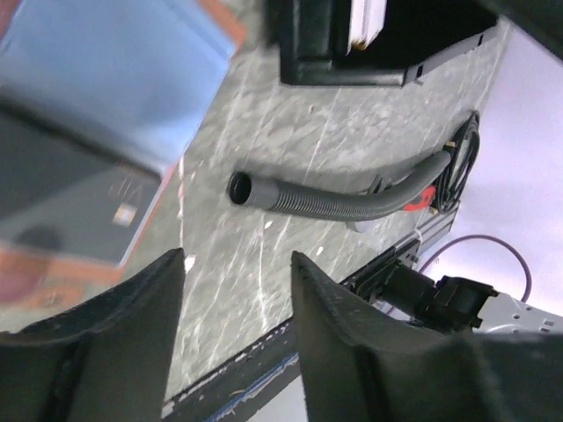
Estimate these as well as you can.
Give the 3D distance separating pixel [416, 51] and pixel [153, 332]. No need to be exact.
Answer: approx 8 in
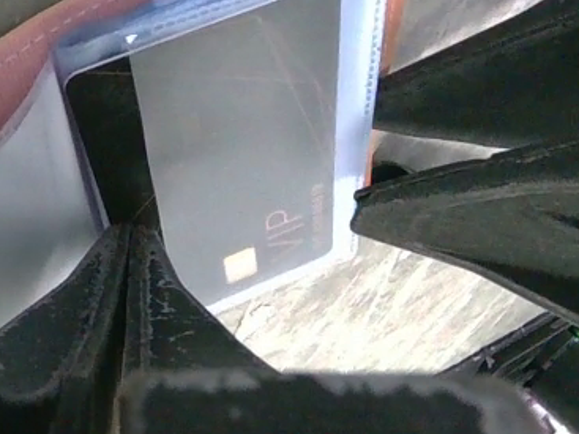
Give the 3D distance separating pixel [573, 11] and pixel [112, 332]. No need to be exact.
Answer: approx 5 in
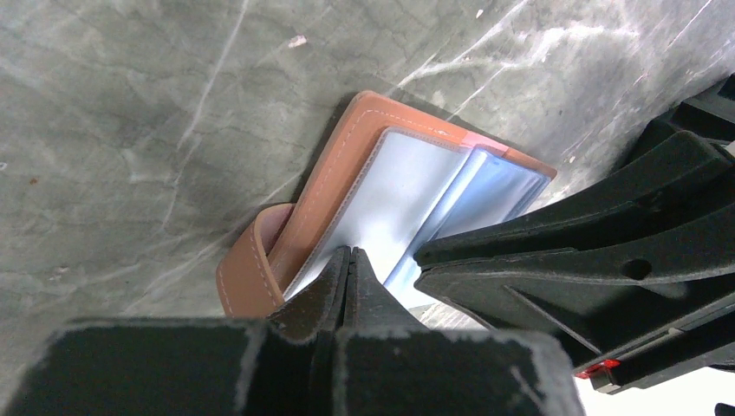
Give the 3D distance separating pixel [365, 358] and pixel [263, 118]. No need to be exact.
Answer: approx 3 in
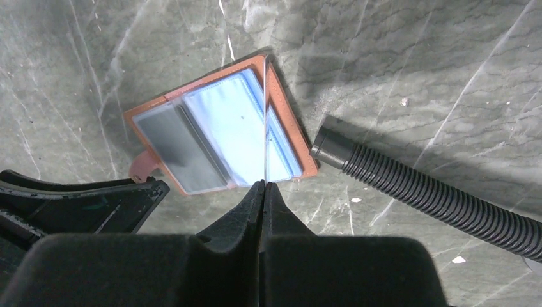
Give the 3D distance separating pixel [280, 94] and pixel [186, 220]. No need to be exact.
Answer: approx 9 in
